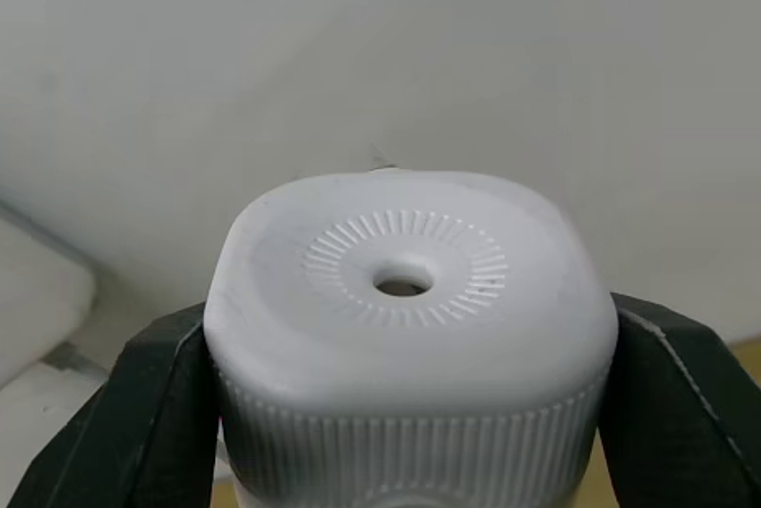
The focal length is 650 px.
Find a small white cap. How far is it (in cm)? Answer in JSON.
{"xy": [410, 326], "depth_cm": 8.0}
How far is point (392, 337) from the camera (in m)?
0.08
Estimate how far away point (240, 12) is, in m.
0.17
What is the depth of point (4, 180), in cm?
21.3
